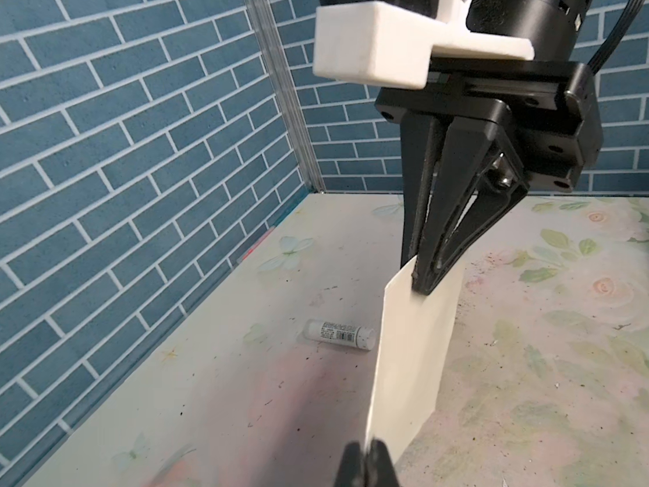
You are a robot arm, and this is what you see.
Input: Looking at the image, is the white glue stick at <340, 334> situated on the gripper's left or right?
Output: Going by the photo, left.
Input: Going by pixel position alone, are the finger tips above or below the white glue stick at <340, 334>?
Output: The finger tips appear below the white glue stick at <340, 334> in the camera image.
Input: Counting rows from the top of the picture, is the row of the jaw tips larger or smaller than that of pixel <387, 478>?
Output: The row number is smaller for the jaw tips.
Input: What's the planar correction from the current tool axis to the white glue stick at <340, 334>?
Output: Move the gripper 2.4 cm to the left and 25.4 cm down.
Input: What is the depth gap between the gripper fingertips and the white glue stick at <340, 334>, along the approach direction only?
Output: Close to 34.1 cm.
